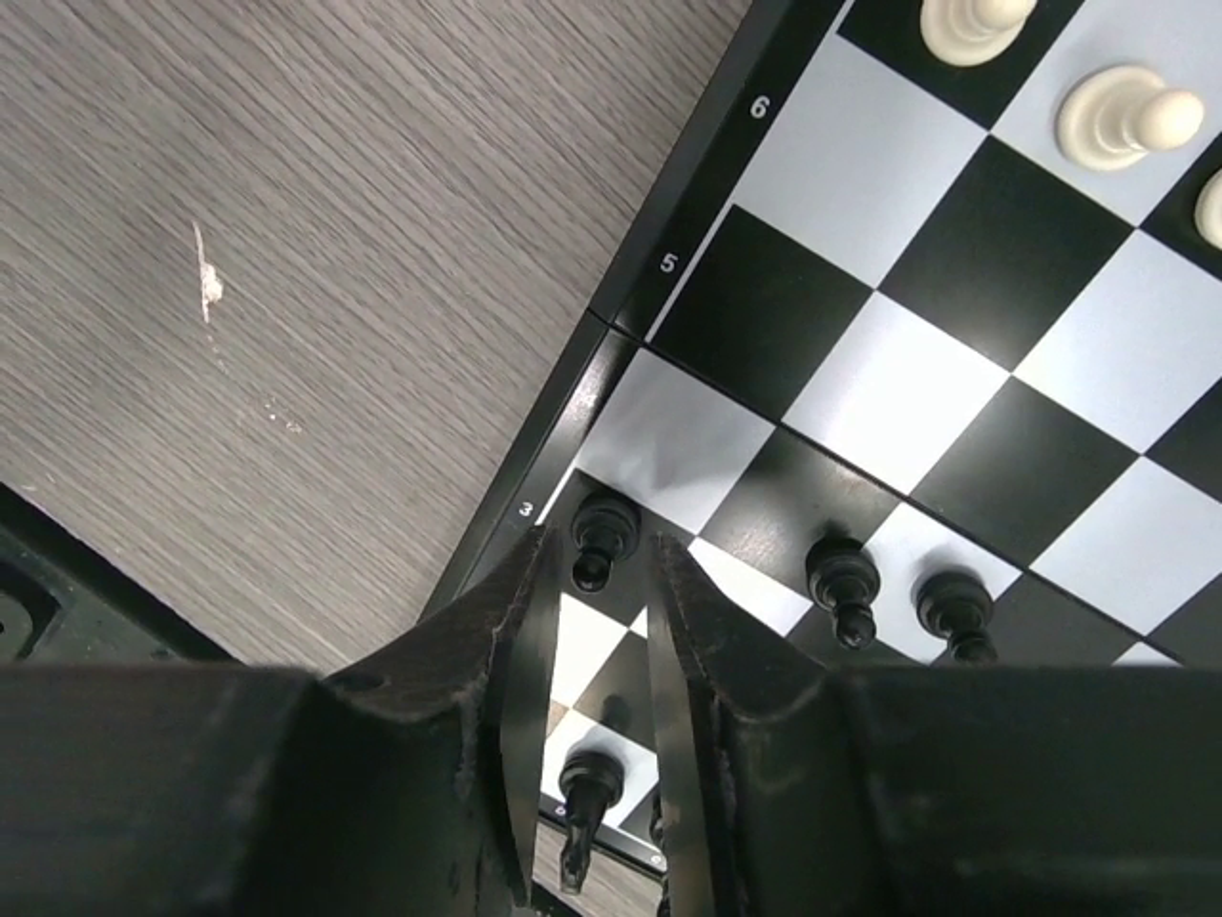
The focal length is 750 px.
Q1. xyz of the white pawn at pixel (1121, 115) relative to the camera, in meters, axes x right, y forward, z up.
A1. (0.080, 0.116, 0.054)

